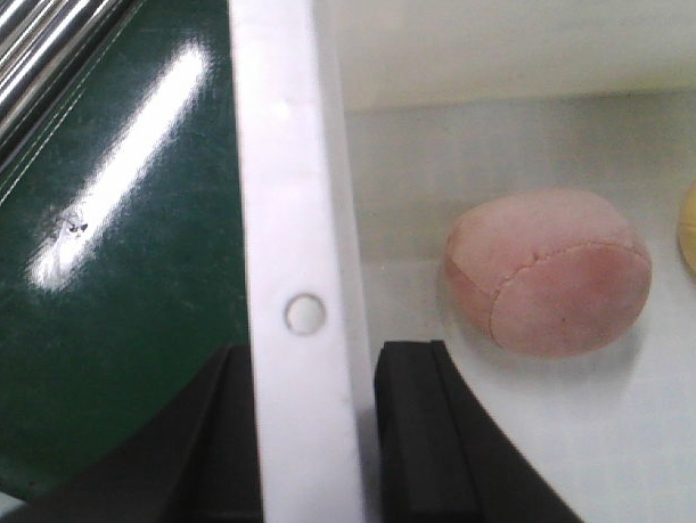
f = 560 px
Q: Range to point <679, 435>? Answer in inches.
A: 11.8 inches
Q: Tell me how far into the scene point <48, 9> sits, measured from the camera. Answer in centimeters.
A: 37.9 centimeters
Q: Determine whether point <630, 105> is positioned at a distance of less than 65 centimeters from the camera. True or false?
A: True
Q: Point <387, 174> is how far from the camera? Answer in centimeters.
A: 31.1 centimeters
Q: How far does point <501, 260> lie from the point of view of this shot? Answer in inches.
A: 9.5 inches
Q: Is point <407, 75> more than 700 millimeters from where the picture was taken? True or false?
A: False
